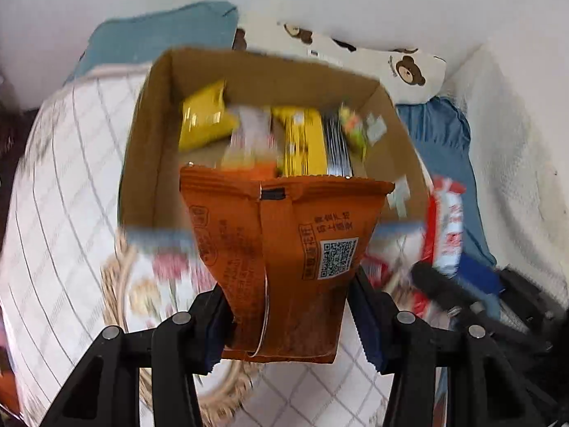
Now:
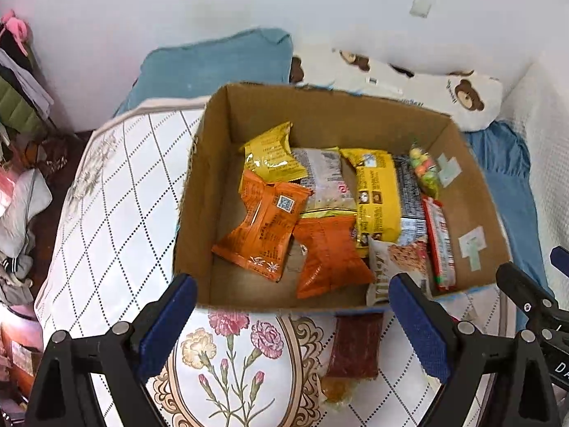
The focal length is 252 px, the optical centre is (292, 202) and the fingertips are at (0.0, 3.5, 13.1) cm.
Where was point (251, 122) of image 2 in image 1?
[191, 83]
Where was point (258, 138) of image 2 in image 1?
[196, 96]
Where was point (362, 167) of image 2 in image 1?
[291, 123]
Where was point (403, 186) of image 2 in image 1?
[330, 141]
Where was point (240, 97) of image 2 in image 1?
[181, 60]
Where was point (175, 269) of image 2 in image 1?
[120, 214]
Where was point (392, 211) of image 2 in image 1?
[318, 161]
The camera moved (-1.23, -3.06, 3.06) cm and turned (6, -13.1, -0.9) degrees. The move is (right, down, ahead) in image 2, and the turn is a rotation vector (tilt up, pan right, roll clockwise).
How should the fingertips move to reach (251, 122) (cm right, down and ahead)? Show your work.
Same point in image 1: (191, 83)
Lens distortion: too large to triangulate
Estimated depth: about 32.6 cm
Right of the camera: about -5.6 cm
Down from the camera: about -10.8 cm
Offset = (right, down, depth) - fingertips = (-5.6, -10.8, 32.6) - (0.0, 3.5, 13.1) = (-5.6, -14.3, 19.5) cm
Would the fingertips close on that exact spot? no
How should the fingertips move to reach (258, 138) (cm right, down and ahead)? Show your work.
Same point in image 1: (196, 96)
Lens distortion: too large to triangulate
Estimated depth: about 30.4 cm
Right of the camera: about -4.2 cm
Down from the camera: about -8.0 cm
Offset = (right, down, depth) - fingertips = (-4.2, -8.0, 30.4) - (0.0, 3.5, 13.1) = (-4.2, -11.5, 17.3) cm
Would the fingertips close on that exact spot? no
